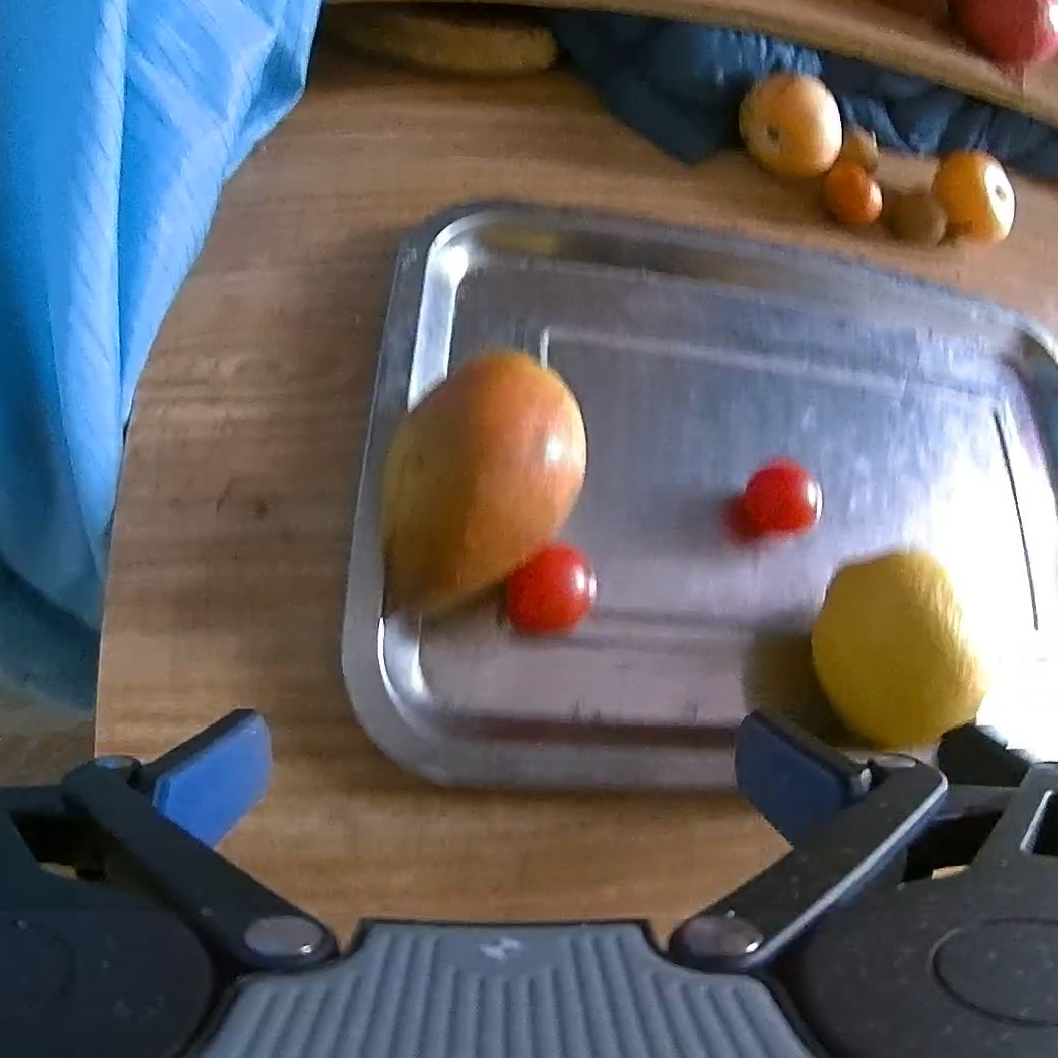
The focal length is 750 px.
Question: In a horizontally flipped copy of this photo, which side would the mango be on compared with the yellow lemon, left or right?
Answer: Right.

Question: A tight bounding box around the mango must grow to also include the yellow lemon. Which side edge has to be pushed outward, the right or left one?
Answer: Right.

